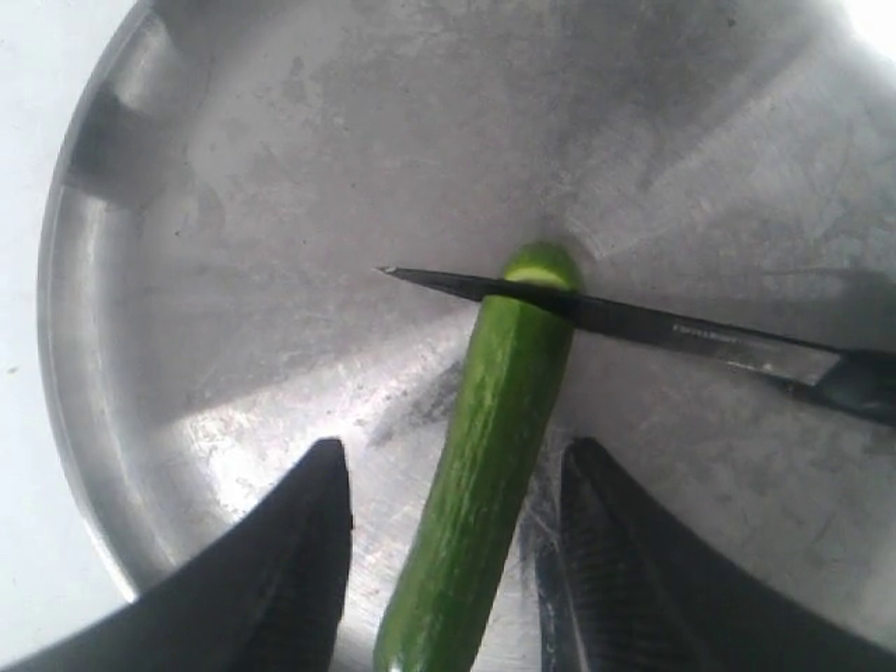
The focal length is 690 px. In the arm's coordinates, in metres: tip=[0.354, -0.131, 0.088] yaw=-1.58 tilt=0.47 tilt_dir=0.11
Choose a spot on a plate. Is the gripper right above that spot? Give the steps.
Plate: at (266, 150)
Spot straight below the gripper: (466, 451)
Offset right in the picture: about -0.056 m
Offset up in the picture: about 0.082 m
Picture right, in the arm's axes = (cos(yaw), sin(yaw)) = (cos(-1.58), sin(-1.58)) = (-0.009, -1.000)
Picture up, in the arm's axes = (-sin(yaw), cos(yaw)) = (1.000, -0.009)
Move = offset right * picture right + offset up * picture up = -0.056 * (-0.009, -1.000) + 0.082 * (1.000, -0.009) = (0.083, 0.055) m
New position = tip + move = (0.354, -0.131) + (0.083, 0.055) = (0.437, -0.076) m
Length of the move = sqrt(0.083^2 + 0.055^2) = 0.100 m
Lined up (within 0.02 m)? 0.100 >= 0.02, so no
